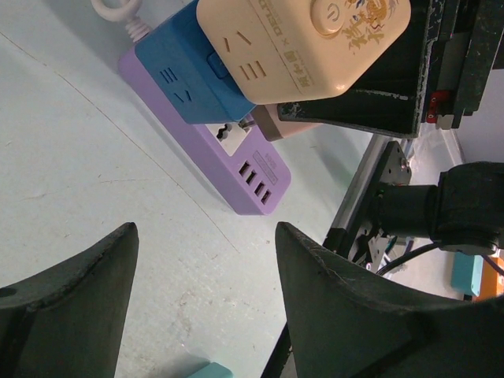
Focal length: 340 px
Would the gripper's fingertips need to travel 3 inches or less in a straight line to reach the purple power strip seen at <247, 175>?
No
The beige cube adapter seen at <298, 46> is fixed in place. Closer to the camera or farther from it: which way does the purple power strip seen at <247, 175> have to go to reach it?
closer
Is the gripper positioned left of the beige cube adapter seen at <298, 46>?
Yes
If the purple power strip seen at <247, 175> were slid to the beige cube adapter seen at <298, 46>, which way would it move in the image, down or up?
up
